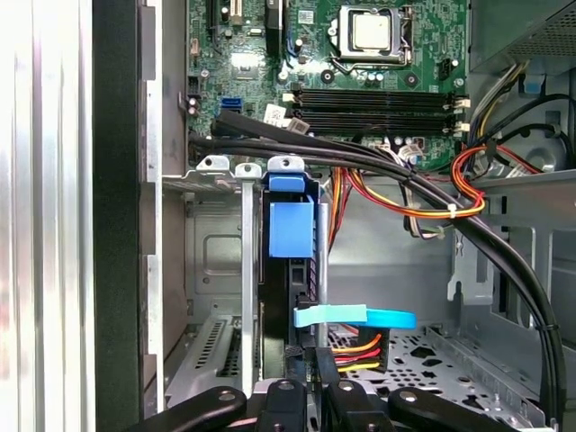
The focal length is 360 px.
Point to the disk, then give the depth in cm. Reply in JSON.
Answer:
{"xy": [291, 244], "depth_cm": 16.9}

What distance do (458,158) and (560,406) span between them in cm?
18.2

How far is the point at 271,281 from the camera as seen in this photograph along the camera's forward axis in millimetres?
175

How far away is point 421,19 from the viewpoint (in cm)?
31.2

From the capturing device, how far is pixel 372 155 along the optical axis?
0.827 feet

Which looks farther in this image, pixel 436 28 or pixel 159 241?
pixel 436 28

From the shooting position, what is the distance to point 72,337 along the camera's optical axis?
31.6 centimetres

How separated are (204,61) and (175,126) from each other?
0.237ft

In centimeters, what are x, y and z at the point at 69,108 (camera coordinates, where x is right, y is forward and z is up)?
(-19.4, 31.2, 9.9)

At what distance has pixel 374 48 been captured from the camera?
11.98 inches

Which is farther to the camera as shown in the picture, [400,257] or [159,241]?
[400,257]

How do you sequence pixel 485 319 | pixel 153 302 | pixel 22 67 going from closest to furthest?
pixel 153 302
pixel 485 319
pixel 22 67

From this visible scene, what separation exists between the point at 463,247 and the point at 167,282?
22.6 cm

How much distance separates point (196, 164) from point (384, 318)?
0.665 ft

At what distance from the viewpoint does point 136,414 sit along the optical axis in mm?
151

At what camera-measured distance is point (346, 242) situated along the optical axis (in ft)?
1.08

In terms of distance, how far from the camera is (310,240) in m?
0.17

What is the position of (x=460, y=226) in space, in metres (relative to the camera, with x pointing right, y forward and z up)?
(0.117, 0.241, -0.004)
